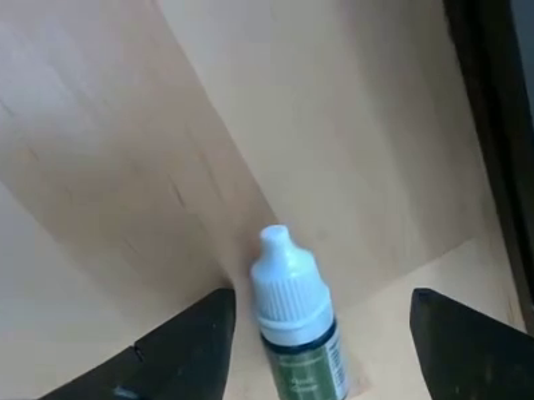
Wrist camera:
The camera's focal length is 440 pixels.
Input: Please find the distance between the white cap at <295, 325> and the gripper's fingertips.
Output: 13 millimeters.
